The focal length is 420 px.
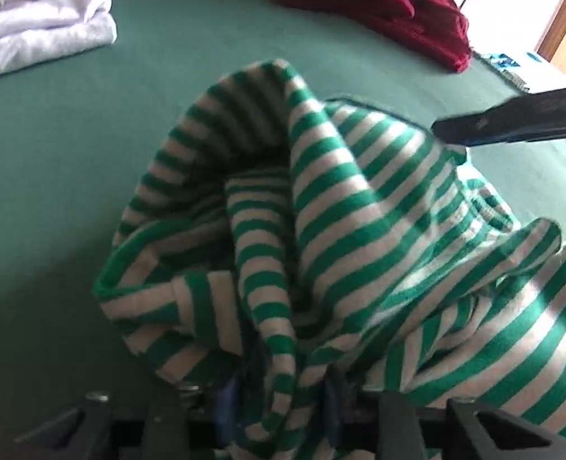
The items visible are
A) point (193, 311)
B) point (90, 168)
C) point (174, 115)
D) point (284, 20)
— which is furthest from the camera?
point (284, 20)

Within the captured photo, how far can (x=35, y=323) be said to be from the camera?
7.10 inches

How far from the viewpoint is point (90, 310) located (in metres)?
0.19

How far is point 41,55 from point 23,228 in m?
0.21

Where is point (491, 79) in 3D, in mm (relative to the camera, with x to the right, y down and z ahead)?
(272, -204, 474)

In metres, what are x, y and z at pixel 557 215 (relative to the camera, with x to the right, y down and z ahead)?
(0.248, -0.019, 0.317)

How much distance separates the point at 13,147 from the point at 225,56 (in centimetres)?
21.0

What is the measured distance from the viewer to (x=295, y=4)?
0.48 m

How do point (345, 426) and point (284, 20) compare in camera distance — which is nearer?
point (345, 426)

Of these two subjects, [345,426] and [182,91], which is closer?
[345,426]

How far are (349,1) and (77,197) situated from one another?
427mm

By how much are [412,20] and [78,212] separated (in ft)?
1.53

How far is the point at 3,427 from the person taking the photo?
0.470ft

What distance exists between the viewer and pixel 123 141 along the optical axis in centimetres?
27.3

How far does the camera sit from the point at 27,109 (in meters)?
0.28

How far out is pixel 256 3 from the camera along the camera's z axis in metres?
0.48

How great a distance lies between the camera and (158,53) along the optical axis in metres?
0.36

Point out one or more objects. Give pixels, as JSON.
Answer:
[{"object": "green-and-white striped shirt", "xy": [357, 211]}]
